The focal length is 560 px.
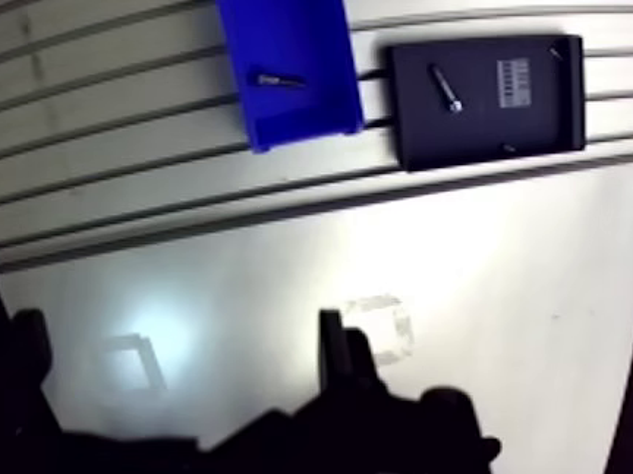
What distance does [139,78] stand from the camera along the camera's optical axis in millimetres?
517

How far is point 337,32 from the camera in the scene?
0.477 m

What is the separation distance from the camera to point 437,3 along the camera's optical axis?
0.518 metres

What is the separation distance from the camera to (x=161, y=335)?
61.4 cm

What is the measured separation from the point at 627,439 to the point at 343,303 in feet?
7.404

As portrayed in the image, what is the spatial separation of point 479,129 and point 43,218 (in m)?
0.476

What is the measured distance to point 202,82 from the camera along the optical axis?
526 mm

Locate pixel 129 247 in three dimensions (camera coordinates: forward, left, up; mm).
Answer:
(571, 197, -11)

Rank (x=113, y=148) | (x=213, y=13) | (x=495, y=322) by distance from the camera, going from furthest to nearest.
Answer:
(x=495, y=322) → (x=113, y=148) → (x=213, y=13)

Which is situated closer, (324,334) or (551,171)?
(324,334)

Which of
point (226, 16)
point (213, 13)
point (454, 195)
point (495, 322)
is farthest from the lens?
point (495, 322)

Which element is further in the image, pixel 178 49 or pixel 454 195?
pixel 454 195

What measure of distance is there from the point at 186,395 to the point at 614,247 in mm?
560

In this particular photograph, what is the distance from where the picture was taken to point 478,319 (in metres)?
0.648

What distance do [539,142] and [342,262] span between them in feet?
0.839

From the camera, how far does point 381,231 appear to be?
591 mm

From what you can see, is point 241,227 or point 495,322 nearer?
point 241,227

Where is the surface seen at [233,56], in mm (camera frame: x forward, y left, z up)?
(450, 68, 152)

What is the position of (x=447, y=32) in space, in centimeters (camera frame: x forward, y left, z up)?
(53.1, -13.4, 20.6)

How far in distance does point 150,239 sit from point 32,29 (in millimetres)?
255

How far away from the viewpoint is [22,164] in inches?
21.04

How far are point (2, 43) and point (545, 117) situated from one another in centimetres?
57.7

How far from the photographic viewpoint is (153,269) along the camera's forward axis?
0.583 meters
